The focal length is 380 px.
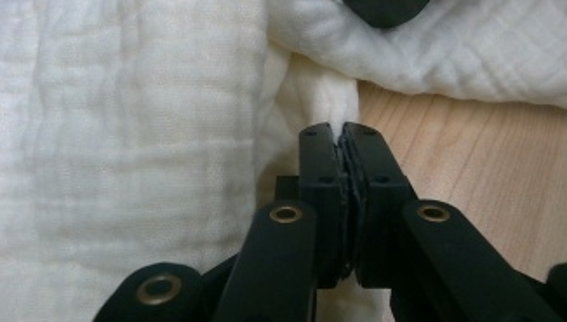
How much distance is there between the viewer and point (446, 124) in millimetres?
121

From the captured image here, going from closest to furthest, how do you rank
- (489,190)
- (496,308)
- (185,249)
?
1. (496,308)
2. (185,249)
3. (489,190)

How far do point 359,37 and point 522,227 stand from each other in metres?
0.07

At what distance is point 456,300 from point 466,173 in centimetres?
7.2

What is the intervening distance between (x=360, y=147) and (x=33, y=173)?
8.7 centimetres

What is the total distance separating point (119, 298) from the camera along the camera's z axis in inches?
2.35

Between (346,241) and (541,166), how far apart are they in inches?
3.10

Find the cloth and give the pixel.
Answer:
(117, 84)

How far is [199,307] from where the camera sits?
0.06m

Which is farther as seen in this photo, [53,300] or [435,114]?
[435,114]

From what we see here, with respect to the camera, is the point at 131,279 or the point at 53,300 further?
the point at 53,300

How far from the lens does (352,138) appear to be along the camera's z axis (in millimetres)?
97

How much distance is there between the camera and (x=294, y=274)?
60mm

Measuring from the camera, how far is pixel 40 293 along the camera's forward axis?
3.77 inches

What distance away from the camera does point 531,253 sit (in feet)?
0.35

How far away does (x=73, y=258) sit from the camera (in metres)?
0.10

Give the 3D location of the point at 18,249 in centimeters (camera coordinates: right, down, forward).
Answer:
(-6.7, 2.3, 9.9)

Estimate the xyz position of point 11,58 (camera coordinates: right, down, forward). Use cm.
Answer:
(-8.0, -3.0, 11.6)
